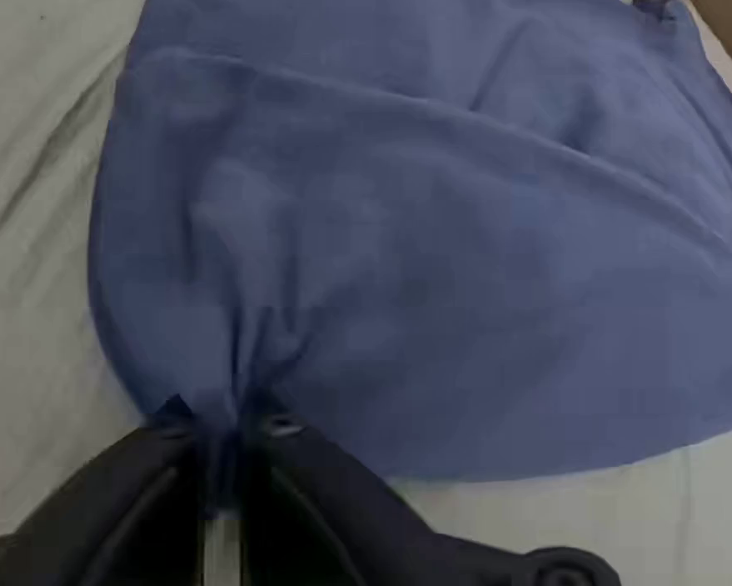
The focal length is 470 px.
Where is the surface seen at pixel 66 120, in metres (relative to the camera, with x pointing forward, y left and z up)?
(0.117, 0.091, 0.052)

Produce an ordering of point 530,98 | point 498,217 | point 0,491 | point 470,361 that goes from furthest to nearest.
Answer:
point 530,98 > point 498,217 > point 470,361 > point 0,491

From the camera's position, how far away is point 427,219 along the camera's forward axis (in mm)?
181

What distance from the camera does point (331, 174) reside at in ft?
0.55

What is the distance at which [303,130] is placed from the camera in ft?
0.55

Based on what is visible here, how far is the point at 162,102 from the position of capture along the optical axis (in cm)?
14.2

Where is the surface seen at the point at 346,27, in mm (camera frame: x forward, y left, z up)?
(197, 4, 122)

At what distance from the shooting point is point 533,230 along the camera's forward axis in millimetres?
205

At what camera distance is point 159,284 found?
126 mm

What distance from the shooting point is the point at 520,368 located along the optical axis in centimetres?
18.0

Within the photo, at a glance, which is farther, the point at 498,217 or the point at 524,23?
the point at 524,23

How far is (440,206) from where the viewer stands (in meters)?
0.19

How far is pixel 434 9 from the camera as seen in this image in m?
0.22

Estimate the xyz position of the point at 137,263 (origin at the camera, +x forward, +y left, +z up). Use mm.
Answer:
(124, 64, 7)

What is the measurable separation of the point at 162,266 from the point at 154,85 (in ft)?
0.22

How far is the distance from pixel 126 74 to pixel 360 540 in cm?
15.1

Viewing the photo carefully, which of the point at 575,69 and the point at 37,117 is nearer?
the point at 37,117

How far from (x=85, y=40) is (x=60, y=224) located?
7.8cm

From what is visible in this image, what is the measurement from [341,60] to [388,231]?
0.08 meters

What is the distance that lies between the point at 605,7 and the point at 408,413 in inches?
14.28

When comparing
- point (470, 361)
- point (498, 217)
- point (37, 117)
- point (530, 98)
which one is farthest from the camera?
point (530, 98)

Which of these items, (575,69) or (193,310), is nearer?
(193,310)

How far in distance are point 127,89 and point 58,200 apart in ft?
0.16
